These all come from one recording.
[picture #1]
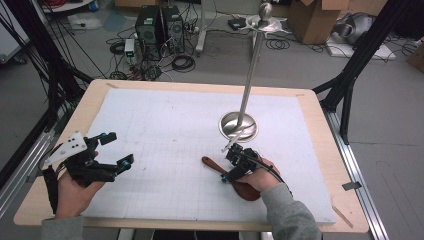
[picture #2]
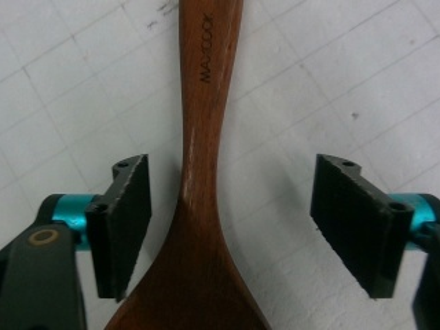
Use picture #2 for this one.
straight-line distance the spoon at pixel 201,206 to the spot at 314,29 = 0.08 m
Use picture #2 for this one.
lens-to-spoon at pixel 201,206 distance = 0.09 m
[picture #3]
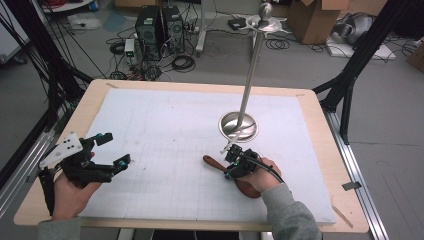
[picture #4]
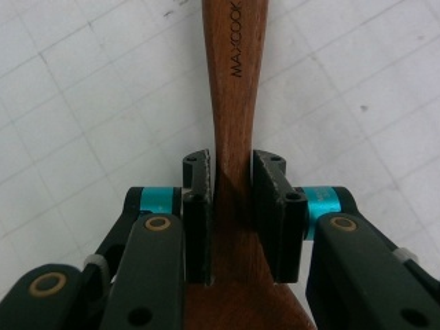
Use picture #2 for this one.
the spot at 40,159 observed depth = 0.11 m
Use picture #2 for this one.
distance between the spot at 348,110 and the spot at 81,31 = 0.11 m
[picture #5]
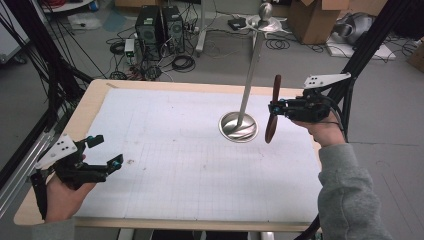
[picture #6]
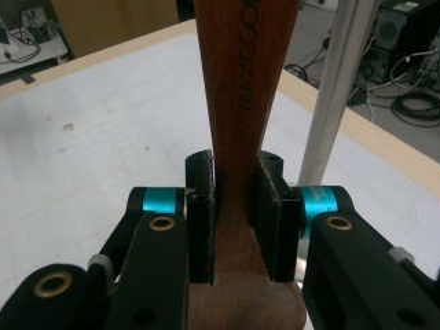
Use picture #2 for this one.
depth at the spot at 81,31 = 0.12 m
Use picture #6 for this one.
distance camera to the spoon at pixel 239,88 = 0.07 m
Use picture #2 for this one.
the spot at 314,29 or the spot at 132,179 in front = the spot at 132,179
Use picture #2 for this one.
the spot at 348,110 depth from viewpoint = 0.11 m
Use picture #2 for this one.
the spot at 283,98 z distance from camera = 0.11 m
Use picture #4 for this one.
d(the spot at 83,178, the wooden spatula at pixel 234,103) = 0.07 m
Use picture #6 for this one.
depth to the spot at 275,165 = 0.09 m
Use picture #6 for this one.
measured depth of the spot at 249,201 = 0.10 m
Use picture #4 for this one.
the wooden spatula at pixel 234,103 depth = 0.09 m
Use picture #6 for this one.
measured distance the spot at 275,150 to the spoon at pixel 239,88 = 0.36 m
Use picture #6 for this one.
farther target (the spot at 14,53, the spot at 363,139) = the spot at 14,53
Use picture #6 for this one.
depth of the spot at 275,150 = 0.43 m
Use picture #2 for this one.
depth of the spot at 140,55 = 0.12 m
